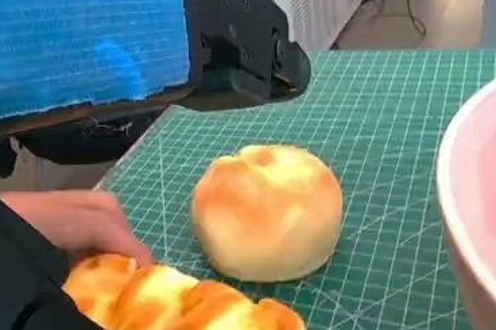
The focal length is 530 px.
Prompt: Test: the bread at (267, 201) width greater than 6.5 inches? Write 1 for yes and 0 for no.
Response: 0

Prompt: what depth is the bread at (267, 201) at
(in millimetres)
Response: Estimated at 234 millimetres.

